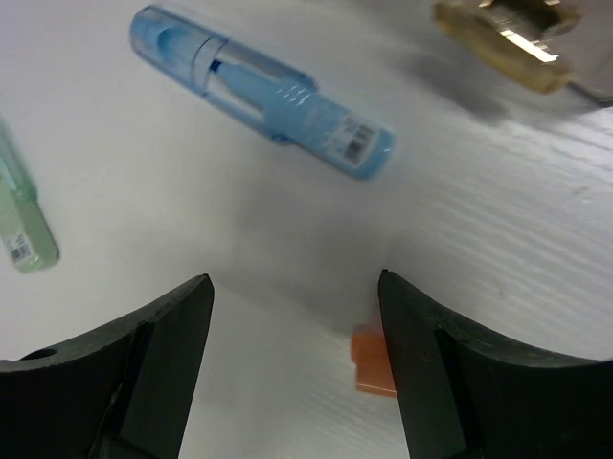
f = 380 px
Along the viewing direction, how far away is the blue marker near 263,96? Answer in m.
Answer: The distance from the camera to the blue marker near 263,96 is 0.139 m.
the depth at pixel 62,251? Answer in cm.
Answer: Pixel 62,251 lies at roughly 20.0 cm from the camera.
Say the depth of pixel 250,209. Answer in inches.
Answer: Along the camera's viewing axis, pixel 250,209 is 6.4 in out.
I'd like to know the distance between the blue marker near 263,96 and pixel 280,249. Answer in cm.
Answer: Straight-line distance, the blue marker near 263,96 to pixel 280,249: 6.2 cm.
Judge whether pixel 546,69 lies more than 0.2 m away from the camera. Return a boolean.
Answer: False
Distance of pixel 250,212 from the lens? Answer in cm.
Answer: Pixel 250,212 is at a depth of 16.2 cm.
